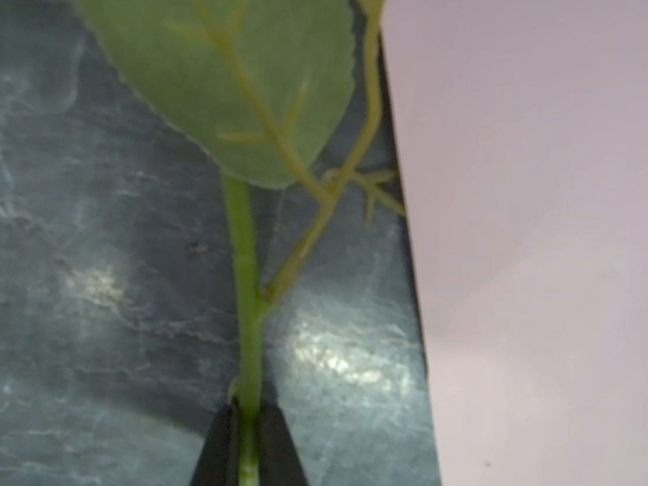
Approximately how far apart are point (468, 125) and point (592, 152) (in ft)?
0.09

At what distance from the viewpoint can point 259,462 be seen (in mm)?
82

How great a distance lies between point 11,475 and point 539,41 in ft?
0.48

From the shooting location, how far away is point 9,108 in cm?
5.9

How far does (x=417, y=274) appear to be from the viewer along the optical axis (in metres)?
0.09

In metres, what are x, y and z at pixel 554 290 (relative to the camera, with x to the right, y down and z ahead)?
(0.049, 0.009, 0.100)

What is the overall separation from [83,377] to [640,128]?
0.407ft

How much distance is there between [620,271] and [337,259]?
2.44 inches

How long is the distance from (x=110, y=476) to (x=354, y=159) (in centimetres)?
9.5

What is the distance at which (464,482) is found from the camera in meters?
0.12

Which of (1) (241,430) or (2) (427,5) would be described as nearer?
(2) (427,5)

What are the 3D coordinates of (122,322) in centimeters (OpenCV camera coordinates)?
(-4.4, 1.6, 8.0)

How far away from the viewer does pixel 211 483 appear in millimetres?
71

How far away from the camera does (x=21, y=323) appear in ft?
0.25

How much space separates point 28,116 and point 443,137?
0.253 feet

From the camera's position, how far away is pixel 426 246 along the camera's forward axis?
8.9 cm

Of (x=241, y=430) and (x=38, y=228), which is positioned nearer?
(x=38, y=228)

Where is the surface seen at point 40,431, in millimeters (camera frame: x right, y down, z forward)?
(-68, 43, 87)

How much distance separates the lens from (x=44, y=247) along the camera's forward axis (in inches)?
2.75

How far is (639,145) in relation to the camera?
0.09 meters
